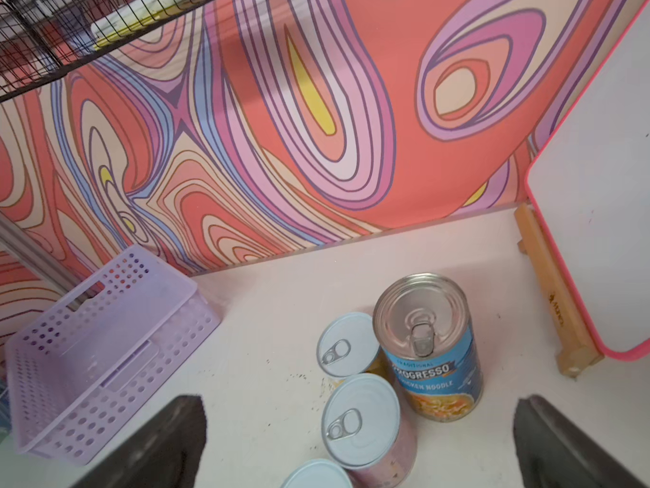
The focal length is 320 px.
Determine the left-right offset of the wooden stand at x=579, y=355 from the fingertips. Roughly is fine. Tell me briefly. -> About 18 cm to the right.
Distance from the jaw tips to the wooden stand along the approach axis? Roughly is fine. Tell me briefly. -> It's 14 cm.
